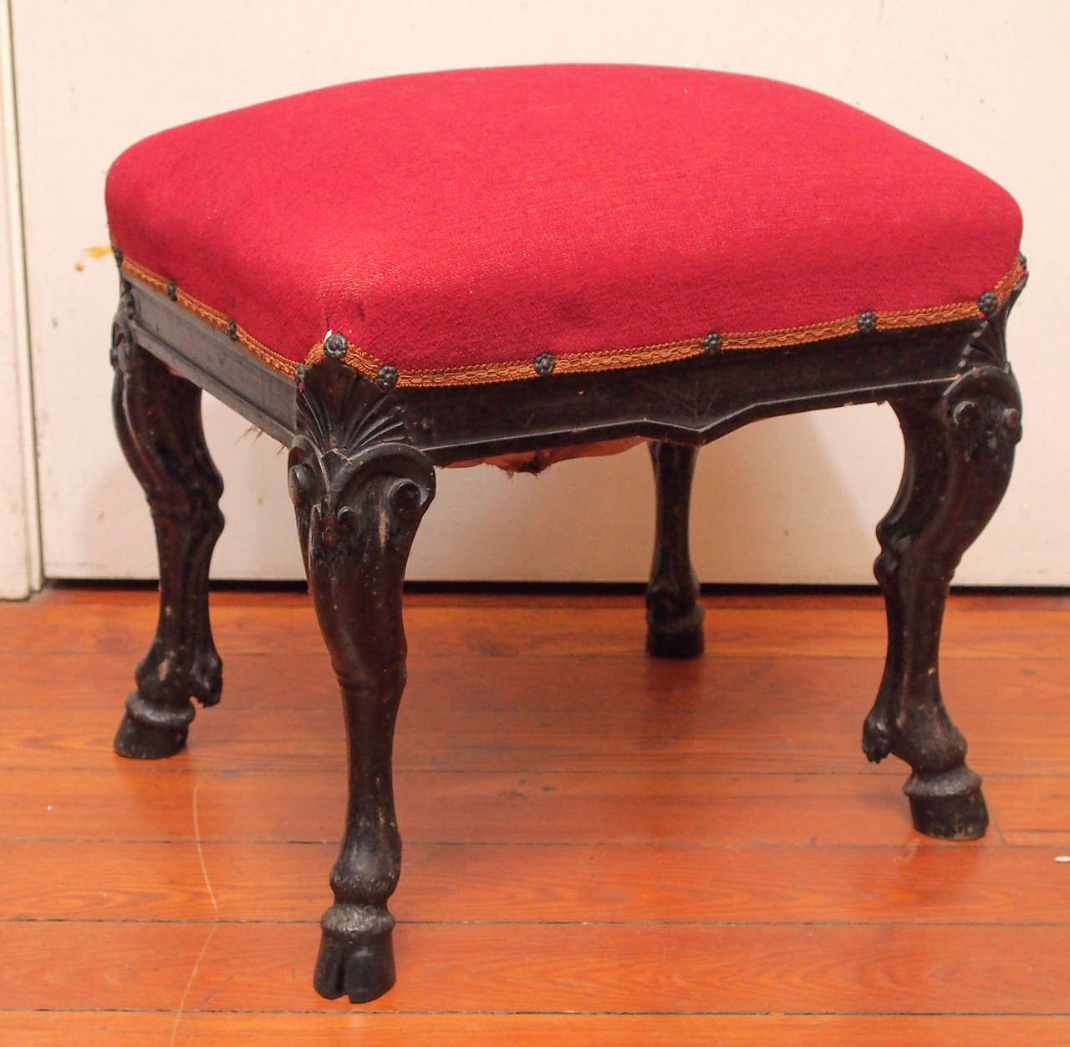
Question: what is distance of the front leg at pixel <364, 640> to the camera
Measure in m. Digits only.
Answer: 1.36

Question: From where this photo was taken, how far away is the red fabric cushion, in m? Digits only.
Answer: 1.32

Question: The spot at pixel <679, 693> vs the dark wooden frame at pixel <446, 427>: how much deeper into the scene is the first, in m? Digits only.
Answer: 0.48

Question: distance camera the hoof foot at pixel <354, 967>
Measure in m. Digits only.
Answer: 1.41

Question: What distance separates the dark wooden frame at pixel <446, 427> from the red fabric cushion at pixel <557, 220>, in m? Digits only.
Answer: 0.13

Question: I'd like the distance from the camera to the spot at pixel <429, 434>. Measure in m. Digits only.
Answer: 1.32

